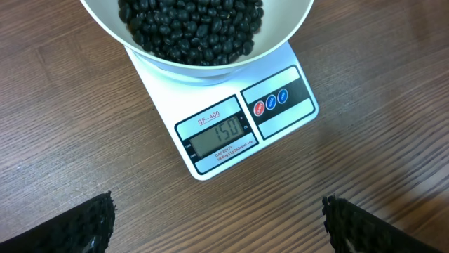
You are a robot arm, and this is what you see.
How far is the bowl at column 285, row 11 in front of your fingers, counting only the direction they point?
0.137 m
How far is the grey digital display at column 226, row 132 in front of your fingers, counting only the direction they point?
0.129 m
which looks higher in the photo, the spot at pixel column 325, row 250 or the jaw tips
the jaw tips
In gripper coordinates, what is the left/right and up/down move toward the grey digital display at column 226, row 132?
right: 0.002 m, down: 0.032 m
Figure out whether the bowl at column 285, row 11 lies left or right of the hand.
right
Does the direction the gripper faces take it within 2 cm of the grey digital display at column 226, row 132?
no
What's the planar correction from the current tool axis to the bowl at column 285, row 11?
right: 0.050 m, up: 0.075 m
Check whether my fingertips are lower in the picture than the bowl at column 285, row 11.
yes
